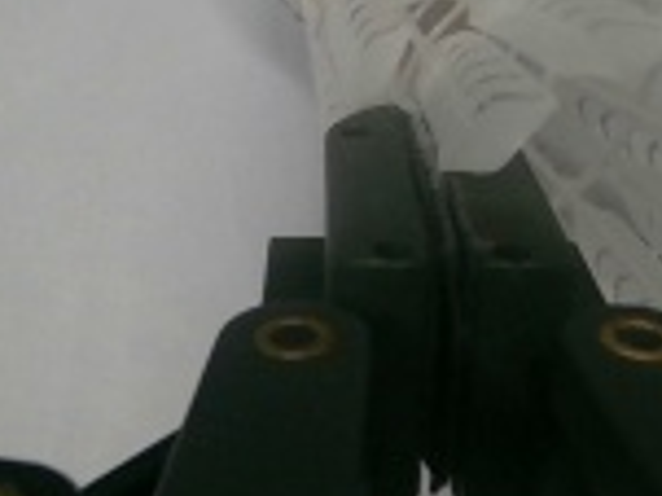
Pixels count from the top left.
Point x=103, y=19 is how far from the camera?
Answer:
Approx. 17.9 cm.
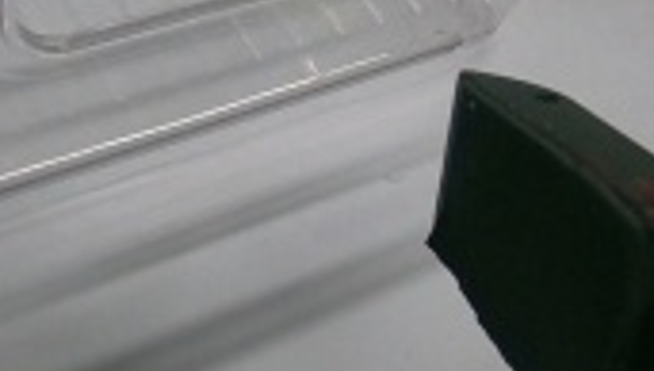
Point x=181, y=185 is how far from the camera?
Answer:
Approx. 15.4 cm.
